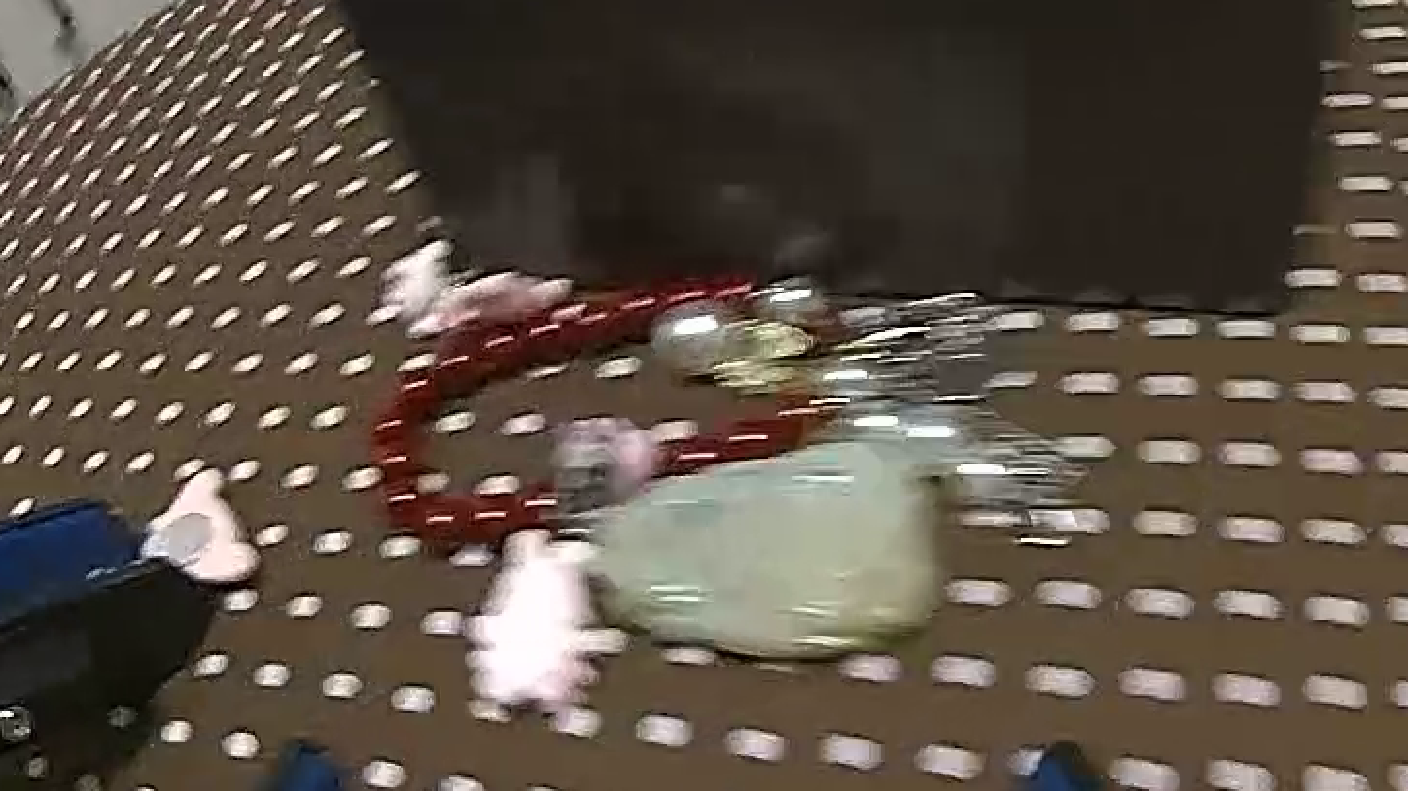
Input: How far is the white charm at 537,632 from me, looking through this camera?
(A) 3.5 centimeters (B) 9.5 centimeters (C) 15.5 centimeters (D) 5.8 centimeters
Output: C
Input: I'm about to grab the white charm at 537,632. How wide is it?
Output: 1.6 centimeters.
